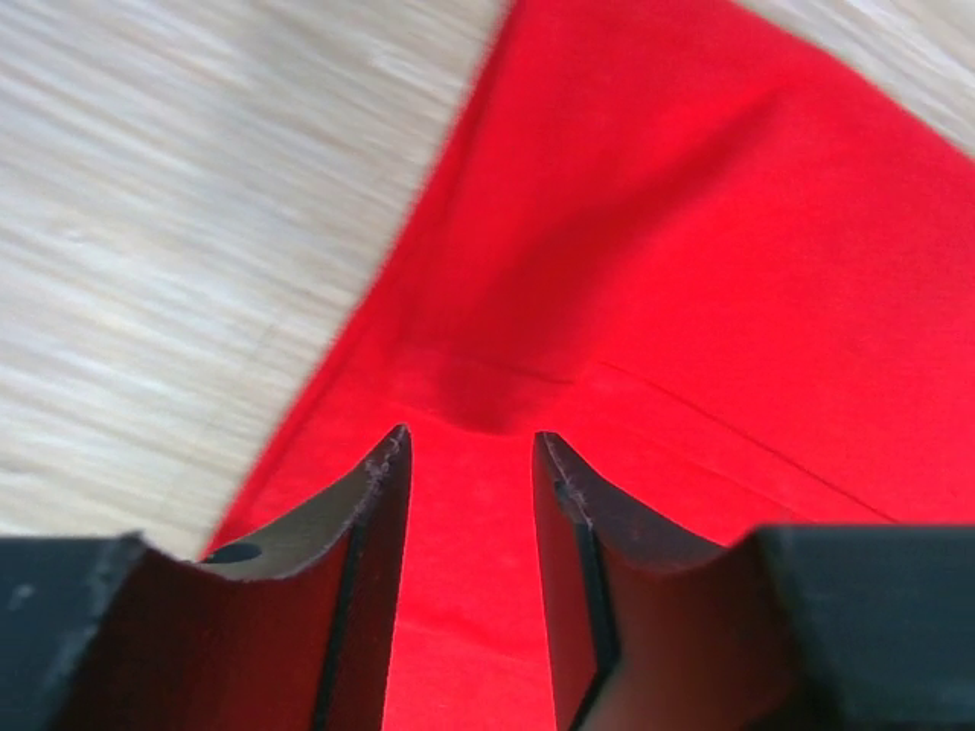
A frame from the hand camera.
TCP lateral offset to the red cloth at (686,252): right by 3 inches
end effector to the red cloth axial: 3 inches
